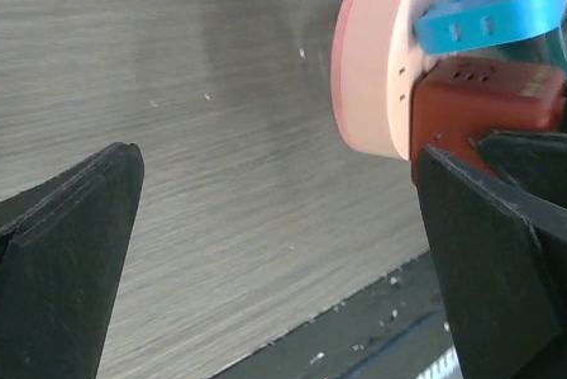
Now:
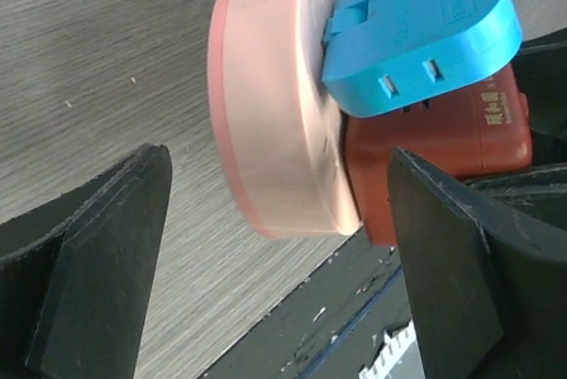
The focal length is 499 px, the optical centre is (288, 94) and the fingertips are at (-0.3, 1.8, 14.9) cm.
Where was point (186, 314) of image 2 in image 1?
[202, 319]
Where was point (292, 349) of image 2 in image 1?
out of view
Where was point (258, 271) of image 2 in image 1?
[272, 298]
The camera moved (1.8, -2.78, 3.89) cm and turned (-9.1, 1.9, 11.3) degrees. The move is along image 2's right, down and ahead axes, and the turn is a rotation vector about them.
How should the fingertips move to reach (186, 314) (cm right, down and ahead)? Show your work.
Match in image 1: (202, 319)
Lens distortion: small
Without the rotation = (202, 319) rotated by (9.1, -1.9, -11.3) degrees = (226, 244)
Parallax in y = 244 − 314 = -70 px
Pixels from centre = 244 − 94 = 150 px
Depth = (focal length × move down − pixels from centre × move ahead) ÷ parallax = (499 × (-2.78) − 150 × 3.89) ÷ (-70) = (-1387.22 − 583.5) ÷ (-70) = -1970.72 ÷ (-70) = 28.2 cm
Right of the camera = (x − centre x) × depth ÷ focal length = (186 − 288) × 28.2 ÷ 499 = -5.8 cm
Down from the camera = (y − centre y) × depth ÷ focal length = (314 − 94) × 28.2 ÷ 499 = 12.4 cm
Offset = (right, down, depth) − fingertips = (-5.8, 12.4, 28.2) − (-0.3, 1.8, 14.9) = (-5.5, 10.6, 13.3) cm
If I closed now, would that point be between the fingertips? no
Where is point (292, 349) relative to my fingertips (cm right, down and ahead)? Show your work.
Match in image 1: out of view, so can't triangulate
Depth by eye ≈ 33.1 cm
Right of the camera ≈ 0.3 cm
Down from the camera ≈ 17.1 cm
Offset = (right, down, depth) − fingertips = (0.3, 17.1, 33.1) − (-0.3, 1.8, 14.9) = (0.6, 15.3, 18.2) cm
If I closed now, would that point be between the fingertips? no
